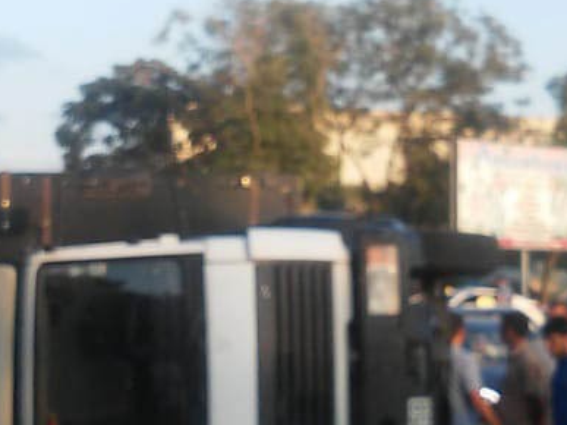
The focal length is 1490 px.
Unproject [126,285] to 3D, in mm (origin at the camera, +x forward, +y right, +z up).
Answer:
(6888, -728, -336)

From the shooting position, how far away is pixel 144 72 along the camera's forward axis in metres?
36.5

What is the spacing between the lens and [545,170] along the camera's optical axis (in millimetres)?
39348

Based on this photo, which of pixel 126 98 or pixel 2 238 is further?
pixel 126 98

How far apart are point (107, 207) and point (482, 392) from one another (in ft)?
11.4

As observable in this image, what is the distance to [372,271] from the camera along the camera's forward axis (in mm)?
6778

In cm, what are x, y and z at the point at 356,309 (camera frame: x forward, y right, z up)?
(676, 33, -44)

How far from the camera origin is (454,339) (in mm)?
9775

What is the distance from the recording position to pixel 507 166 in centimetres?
3822

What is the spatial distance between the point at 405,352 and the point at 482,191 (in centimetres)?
3129

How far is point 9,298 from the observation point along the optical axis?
7.18 m

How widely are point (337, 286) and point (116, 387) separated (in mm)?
1142

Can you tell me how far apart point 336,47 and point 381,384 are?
105 feet

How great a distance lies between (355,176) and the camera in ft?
134

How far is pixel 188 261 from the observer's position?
6.72m

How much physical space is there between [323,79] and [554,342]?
1117 inches

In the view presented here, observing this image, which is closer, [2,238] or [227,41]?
[2,238]

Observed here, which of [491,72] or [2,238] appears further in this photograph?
[491,72]

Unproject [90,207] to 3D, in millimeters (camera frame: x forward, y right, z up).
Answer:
(8432, -1098, 29)

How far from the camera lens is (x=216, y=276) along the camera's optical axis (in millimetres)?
6644

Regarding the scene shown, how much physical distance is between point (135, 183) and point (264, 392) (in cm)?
229
